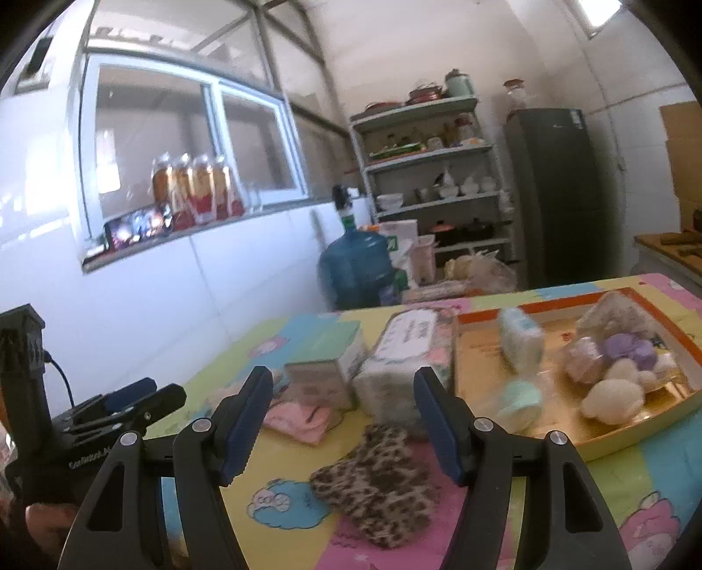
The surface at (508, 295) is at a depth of 42 cm.
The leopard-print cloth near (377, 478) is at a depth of 16 cm.
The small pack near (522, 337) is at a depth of 21 cm.
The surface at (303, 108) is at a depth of 124 cm.
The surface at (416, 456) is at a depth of 19 cm.
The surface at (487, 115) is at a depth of 157 cm.
